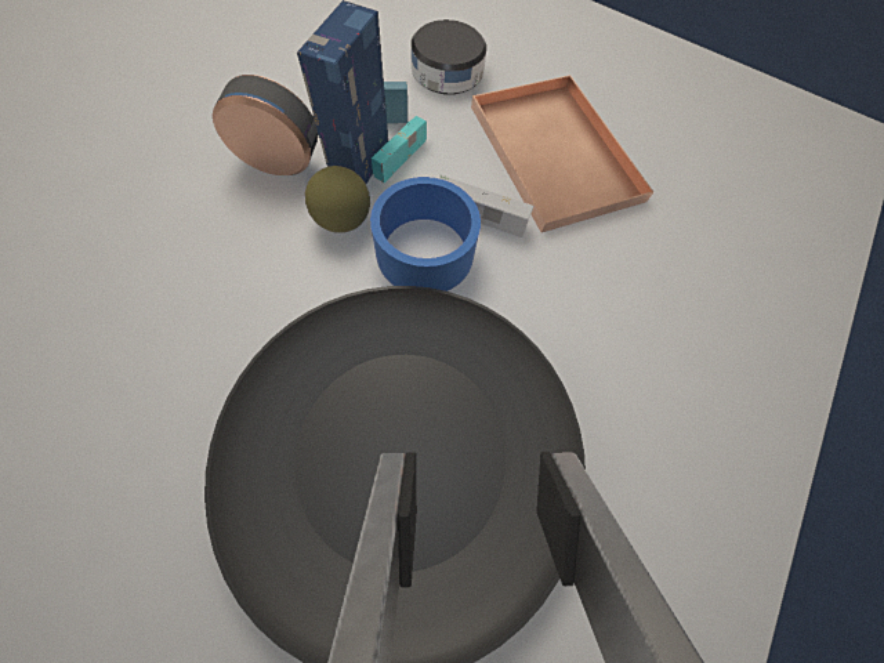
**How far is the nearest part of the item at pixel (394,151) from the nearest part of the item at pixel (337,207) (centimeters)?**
3.1

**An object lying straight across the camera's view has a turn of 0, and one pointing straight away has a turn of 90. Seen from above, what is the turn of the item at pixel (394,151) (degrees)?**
56

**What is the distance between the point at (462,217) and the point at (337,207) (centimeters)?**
10.8

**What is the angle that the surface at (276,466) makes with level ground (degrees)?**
18

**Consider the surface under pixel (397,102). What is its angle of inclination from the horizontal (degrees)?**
90

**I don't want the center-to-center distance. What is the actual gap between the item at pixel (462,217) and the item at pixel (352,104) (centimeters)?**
4.6

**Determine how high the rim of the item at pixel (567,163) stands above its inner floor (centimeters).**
1.3

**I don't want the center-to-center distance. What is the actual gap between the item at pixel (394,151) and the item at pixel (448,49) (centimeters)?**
6.8

